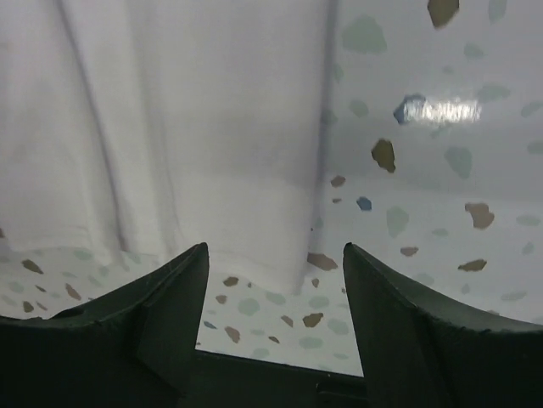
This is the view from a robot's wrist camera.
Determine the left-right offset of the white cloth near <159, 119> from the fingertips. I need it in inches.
Just about 2.6 inches to the left.
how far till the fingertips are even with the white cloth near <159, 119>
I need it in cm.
That'd be 7.8 centimeters.
